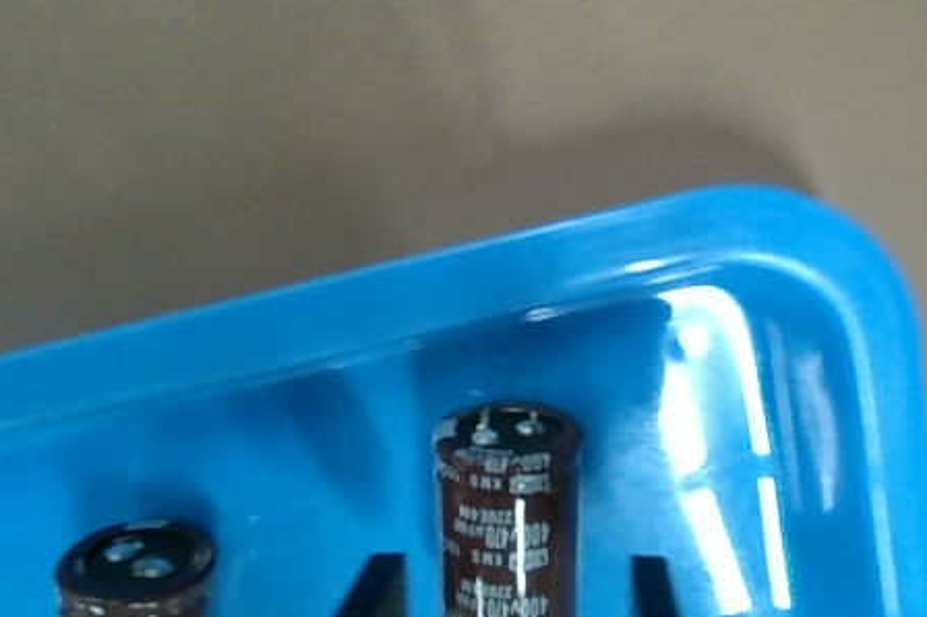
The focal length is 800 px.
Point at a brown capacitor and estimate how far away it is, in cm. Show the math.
Location: (507, 529)
Endpoints: (441, 533), (574, 533)
Size in pixels = 574 - 441 = 133 px
Physical size ≈ 2.5 cm
Distance = focal length · physical size / size in pixels = 800 · 2.5 / 133 = 15.0 cm
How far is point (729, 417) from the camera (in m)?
0.18
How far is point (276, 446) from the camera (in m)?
0.17
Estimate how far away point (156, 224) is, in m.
0.16
